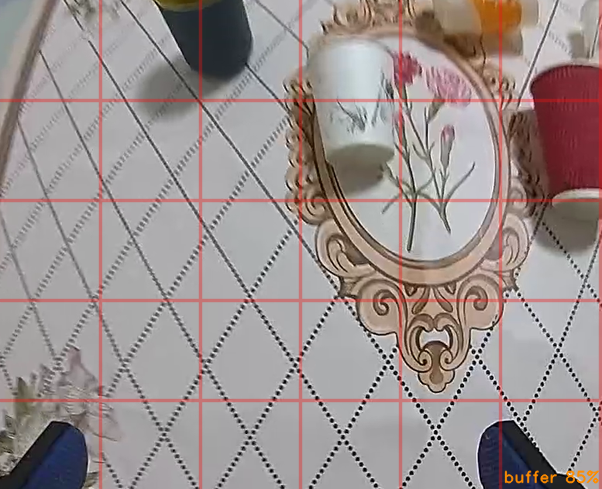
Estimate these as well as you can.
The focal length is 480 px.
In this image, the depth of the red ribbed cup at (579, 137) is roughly 0.313m.
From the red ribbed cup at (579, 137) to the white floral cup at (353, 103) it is 0.177m.
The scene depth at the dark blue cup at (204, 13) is 0.348m.
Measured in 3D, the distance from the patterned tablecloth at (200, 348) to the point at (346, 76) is 0.235m.
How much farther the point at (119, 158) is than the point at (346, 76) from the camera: 0.075m.
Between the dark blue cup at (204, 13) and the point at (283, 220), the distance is 0.183m.
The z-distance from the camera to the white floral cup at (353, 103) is 0.342m.
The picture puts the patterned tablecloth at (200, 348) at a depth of 0.355m.
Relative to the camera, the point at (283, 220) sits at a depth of 0.382m.
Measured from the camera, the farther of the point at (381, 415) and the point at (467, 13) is the point at (467, 13).
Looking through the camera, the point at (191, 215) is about 0.392m away.
